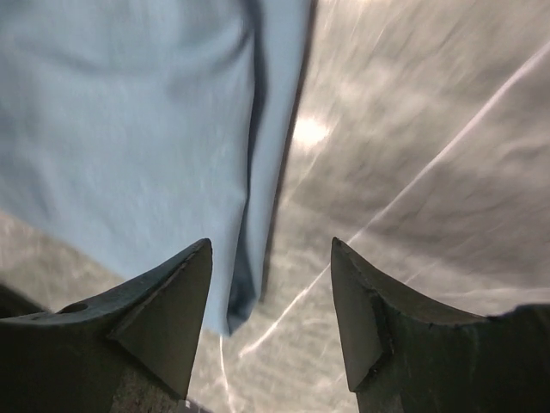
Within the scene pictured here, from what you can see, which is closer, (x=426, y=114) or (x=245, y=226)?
(x=426, y=114)

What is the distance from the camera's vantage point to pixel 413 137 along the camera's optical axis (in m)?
0.138

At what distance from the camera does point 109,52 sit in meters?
0.187

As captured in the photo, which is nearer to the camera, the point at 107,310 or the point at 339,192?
the point at 107,310

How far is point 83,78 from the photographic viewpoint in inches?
7.96

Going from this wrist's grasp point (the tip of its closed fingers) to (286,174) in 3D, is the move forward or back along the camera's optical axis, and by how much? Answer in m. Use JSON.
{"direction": "forward", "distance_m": 0.023}

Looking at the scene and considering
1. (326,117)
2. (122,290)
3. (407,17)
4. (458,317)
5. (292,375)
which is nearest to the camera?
(458,317)

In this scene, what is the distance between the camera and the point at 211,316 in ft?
0.718

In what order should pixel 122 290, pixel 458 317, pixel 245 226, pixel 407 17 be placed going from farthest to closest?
1. pixel 245 226
2. pixel 407 17
3. pixel 122 290
4. pixel 458 317

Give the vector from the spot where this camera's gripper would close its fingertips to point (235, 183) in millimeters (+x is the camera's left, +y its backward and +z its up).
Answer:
(19, -32, 30)

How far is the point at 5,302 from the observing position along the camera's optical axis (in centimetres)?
40.2

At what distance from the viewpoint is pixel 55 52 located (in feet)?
0.672

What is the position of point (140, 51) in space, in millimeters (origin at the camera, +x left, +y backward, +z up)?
(75, -177, 81)

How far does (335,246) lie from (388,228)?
3.8cm

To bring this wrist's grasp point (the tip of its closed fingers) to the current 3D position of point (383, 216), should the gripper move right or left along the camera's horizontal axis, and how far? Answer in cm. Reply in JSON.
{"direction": "right", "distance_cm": 5.3}

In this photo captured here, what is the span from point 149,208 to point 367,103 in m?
0.153

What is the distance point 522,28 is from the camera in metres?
0.110

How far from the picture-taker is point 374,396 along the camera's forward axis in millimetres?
79

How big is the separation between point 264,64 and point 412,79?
65mm

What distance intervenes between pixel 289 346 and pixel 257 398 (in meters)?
0.080

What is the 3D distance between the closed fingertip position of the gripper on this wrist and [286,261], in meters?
0.050

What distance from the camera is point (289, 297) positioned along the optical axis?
0.208m

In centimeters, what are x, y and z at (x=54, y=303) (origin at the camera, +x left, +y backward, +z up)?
(25.1, -36.9, -10.9)

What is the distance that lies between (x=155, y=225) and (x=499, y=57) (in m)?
0.204

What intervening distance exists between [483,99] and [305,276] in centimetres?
12.4

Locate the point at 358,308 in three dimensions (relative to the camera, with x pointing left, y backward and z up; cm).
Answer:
(-2.1, -9.2, -2.8)
